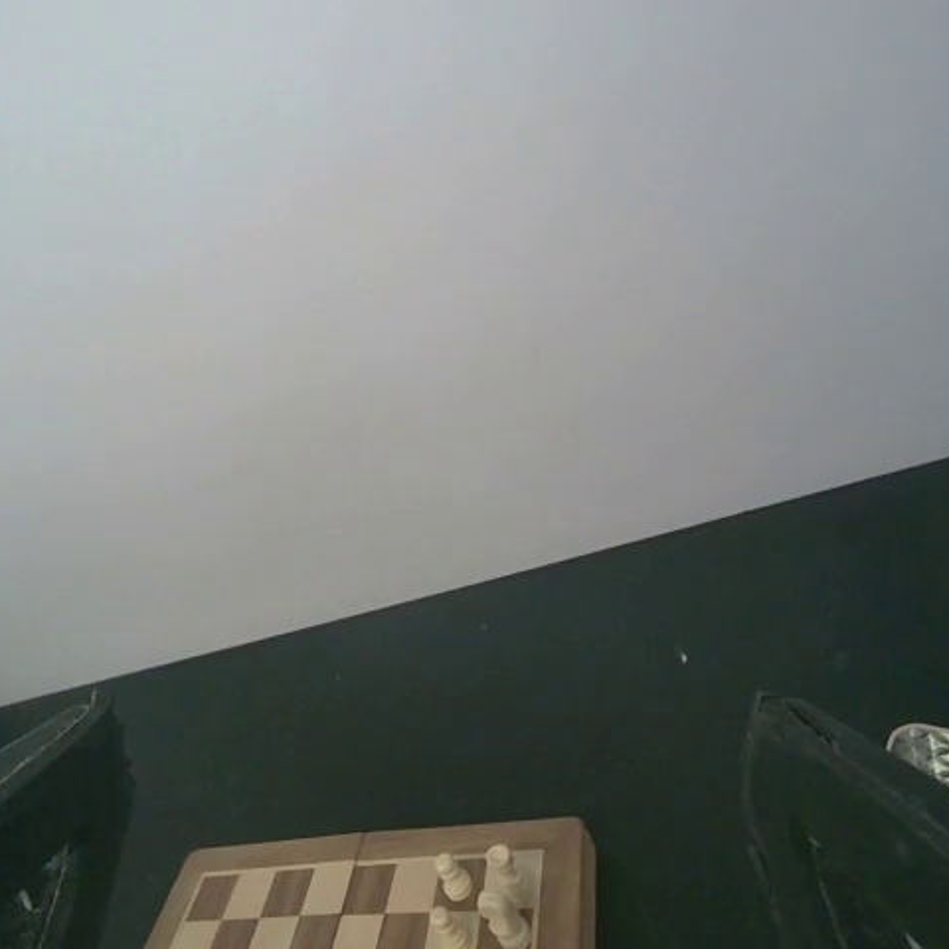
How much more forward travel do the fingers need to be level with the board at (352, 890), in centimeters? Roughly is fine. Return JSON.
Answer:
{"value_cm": 23}
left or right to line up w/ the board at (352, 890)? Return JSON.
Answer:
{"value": "left"}
